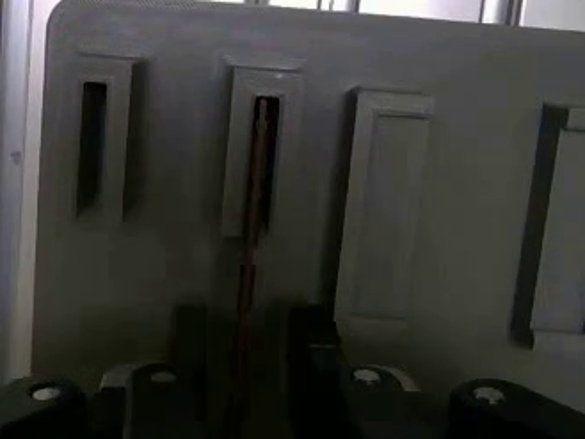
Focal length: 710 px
the ram at 246,226 z distance from camera = 16.2 cm
the point at 207,233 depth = 17.0 cm
measured depth of the point at 121,7 = 15.5 cm
farther from lens, the point at 139,272 or the point at 340,361 = the point at 139,272
the point at 560,294 z distance from camera = 17.8 cm
